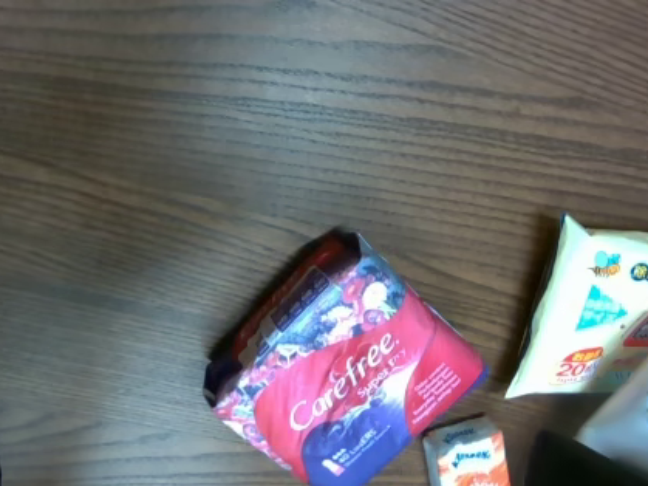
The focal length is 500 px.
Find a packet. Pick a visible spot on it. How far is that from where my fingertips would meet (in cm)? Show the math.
Where the fingertips would meet: at (247, 457), depth ≈ 9.5 cm
Packet: at (345, 364), depth ≈ 27.6 cm
Ahead = object depth − fingertip depth = 27.6 − 9.5 = 18.1 cm
Right of the fingertips ≈ 5.2 cm
Down from the fingertips ≈ 1.3 cm
Total distance = √(ahead² + right² + down²) = √(18.1² + 5.2² + 1.3²) = 18.9 cm
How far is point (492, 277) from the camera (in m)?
0.338
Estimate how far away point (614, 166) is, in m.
0.321
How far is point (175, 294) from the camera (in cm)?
31.5
